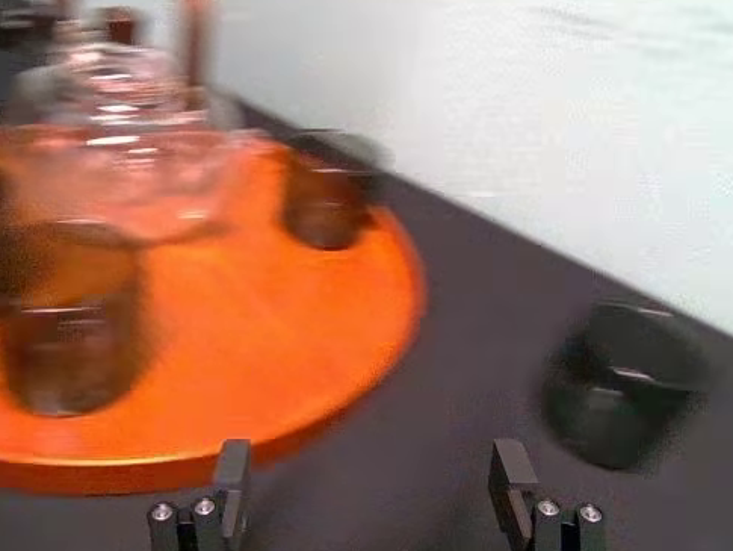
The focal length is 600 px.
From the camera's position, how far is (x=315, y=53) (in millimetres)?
562

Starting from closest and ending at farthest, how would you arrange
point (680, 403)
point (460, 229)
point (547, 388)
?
1. point (680, 403)
2. point (547, 388)
3. point (460, 229)

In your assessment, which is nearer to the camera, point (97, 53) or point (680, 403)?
point (680, 403)

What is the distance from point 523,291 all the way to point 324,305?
153mm

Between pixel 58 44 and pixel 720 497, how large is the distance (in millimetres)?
435

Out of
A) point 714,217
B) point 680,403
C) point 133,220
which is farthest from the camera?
point 714,217

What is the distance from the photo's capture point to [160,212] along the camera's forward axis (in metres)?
0.346

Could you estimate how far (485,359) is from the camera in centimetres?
35.2

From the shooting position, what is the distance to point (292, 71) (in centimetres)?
58.5

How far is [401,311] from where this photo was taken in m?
0.352

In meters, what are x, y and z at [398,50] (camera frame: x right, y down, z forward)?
(0.027, -0.194, 0.514)

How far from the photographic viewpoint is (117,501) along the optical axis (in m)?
0.227

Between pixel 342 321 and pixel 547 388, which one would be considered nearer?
pixel 547 388

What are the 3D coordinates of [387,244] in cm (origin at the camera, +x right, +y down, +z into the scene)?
(1.4, -2.1, 41.5)

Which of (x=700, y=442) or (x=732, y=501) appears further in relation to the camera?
(x=700, y=442)

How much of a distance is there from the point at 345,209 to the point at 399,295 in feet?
0.229

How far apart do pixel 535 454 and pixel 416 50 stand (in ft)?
1.150

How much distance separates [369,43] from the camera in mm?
527

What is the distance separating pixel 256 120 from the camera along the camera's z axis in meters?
0.595

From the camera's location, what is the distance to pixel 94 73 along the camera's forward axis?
0.328m

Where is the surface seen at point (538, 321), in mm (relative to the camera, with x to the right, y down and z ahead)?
(114, 31, 397)

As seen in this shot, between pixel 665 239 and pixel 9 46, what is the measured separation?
17.96 inches

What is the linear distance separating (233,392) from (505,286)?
0.221 metres
